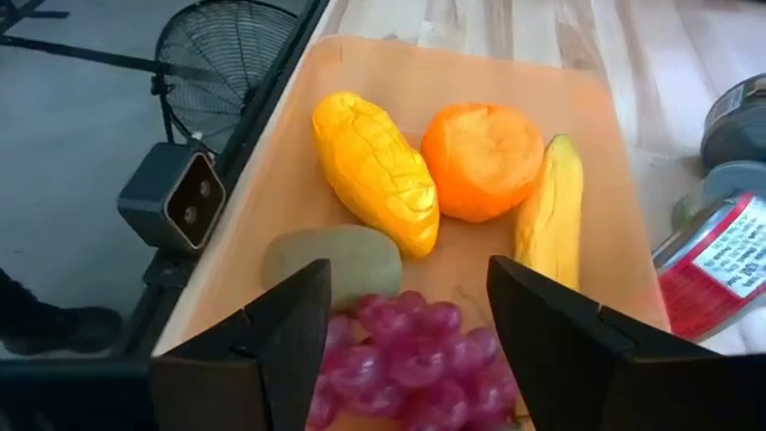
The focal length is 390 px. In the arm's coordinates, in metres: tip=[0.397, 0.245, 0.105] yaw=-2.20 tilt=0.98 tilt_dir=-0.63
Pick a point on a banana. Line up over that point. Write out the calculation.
Banana: at (549, 222)
Spot straight below the gripper: (409, 338)
Error right in the picture ≈ 0.081 m
Error up in the picture ≈ 0.072 m
Picture right, in the arm's axes = (cos(yaw), sin(yaw)) = (cos(-2.20), sin(-2.20)) = (-0.589, -0.808)
Picture up, in the arm's axes = (-sin(yaw), cos(yaw)) = (0.808, -0.589)
Move = error right · picture right + error up · picture up = 0.081 · (-0.589, -0.808) + 0.072 · (0.808, -0.589) = (0.010, -0.108) m
Target = tip + move = (0.397, 0.245) + (0.010, -0.108) = (0.407, 0.137) m
Length of the move = √(0.010² + (-0.108)²) = 0.108 m
Lined up before moving (within 0.02 m)? 0.108 ≥ 0.02, so no
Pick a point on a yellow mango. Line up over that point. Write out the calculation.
Yellow mango: at (374, 174)
Spot straight below the gripper: (409, 338)
Error right in the picture ≈ -0.015 m
Error up in the picture ≈ 0.092 m
Picture right, in the arm's axes = (cos(yaw), sin(yaw)) = (cos(-2.20), sin(-2.20)) = (-0.589, -0.808)
Picture up, in the arm's axes = (-sin(yaw), cos(yaw)) = (0.808, -0.589)
Move = error right · picture right + error up · picture up = -0.015 · (-0.589, -0.808) + 0.092 · (0.808, -0.589) = (0.083, -0.042) m
Target = tip + move = (0.397, 0.245) + (0.083, -0.042) = (0.480, 0.203) m
Length of the move = √(0.083² + (-0.042)²) = 0.093 m
Lined up before moving (within 0.02 m)? 0.093 ≥ 0.02, so no
